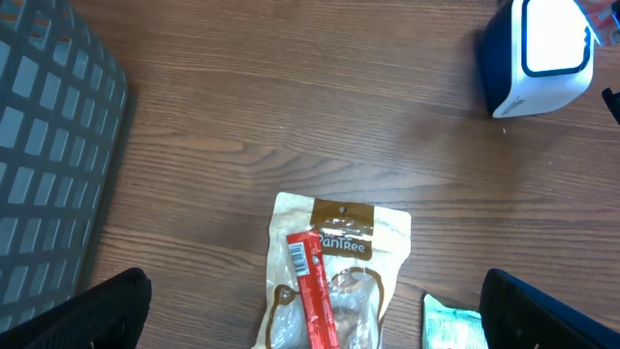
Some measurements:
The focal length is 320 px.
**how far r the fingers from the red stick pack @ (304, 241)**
23.3 cm

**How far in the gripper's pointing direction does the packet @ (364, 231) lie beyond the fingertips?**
21.0 cm

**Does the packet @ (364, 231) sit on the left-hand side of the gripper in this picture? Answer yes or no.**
no

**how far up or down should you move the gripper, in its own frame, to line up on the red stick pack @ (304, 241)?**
13.3 cm down

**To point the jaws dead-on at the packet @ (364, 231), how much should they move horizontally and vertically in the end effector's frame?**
5.8 cm right; 13.3 cm down

